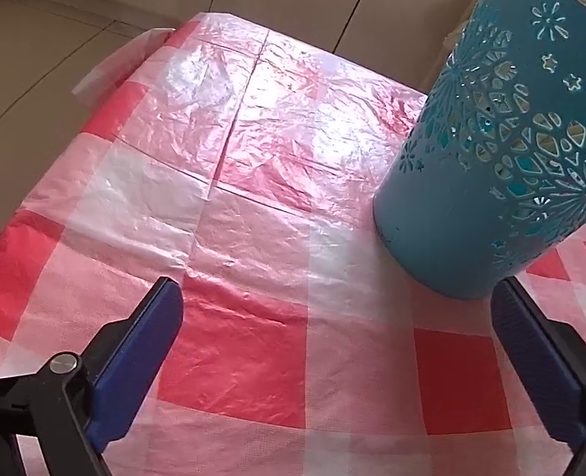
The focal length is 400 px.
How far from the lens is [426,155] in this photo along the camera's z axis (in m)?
0.182

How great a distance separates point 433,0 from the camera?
2.774ft

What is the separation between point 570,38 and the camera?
10.1cm

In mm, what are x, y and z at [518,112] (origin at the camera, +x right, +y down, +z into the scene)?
(88, -47, 131)

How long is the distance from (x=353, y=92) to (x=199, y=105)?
14.6cm

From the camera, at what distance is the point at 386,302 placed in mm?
195

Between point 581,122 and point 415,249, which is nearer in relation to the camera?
point 581,122

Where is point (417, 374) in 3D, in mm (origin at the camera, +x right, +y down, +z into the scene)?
(56, 66, 174)

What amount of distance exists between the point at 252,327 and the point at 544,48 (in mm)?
159

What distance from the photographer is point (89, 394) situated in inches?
2.90

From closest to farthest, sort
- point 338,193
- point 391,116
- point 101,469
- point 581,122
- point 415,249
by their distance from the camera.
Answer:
point 101,469 → point 581,122 → point 415,249 → point 338,193 → point 391,116

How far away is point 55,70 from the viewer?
805 millimetres

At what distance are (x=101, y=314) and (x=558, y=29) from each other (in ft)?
0.656

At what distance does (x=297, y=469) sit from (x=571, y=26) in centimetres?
18.8

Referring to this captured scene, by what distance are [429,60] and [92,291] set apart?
1078mm

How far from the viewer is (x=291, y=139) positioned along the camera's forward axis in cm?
24.7

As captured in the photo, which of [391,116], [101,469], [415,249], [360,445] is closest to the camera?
[101,469]

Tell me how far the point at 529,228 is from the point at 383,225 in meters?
0.084

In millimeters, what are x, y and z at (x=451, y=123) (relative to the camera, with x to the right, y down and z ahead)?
(72, -50, 163)

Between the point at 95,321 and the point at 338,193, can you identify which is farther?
the point at 338,193

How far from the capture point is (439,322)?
19.9 centimetres

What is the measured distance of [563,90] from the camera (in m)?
0.113
